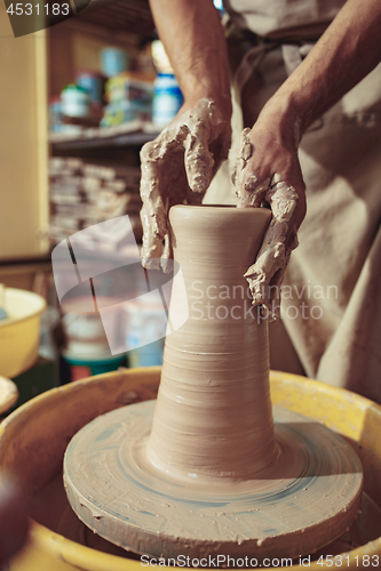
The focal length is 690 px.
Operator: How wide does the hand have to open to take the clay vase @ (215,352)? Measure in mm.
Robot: Approximately 106 mm
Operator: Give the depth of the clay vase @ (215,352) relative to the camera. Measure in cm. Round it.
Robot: Approximately 71 cm
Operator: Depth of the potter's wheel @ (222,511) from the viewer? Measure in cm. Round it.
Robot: Approximately 66 cm
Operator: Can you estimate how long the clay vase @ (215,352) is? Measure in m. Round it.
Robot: Approximately 0.27 m
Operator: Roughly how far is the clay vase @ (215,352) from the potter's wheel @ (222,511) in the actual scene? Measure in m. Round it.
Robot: Approximately 0.15 m
